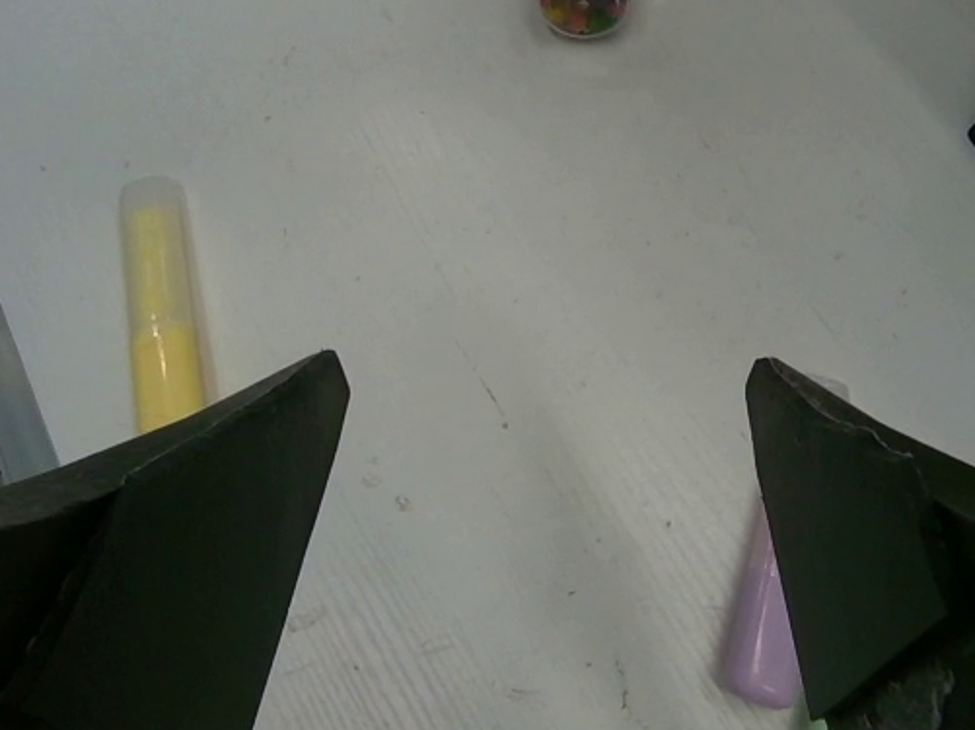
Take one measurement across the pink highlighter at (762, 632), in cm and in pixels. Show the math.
Actual size ≈ 6.6 cm
Edges: (762, 509), (762, 705)
Size in the image = 705 - 509 = 196 px
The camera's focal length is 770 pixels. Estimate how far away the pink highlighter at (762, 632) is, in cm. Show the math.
Depth = focal length · actual size / size in the image = 770 · 6.6 / 196 = 25.9 cm
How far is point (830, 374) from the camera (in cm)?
30.8
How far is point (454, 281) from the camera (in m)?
0.323
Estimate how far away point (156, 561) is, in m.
0.084
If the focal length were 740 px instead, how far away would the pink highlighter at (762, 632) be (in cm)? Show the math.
Depth = focal length · actual size / size in the image = 740 · 6.6 / 196 = 24.9 cm
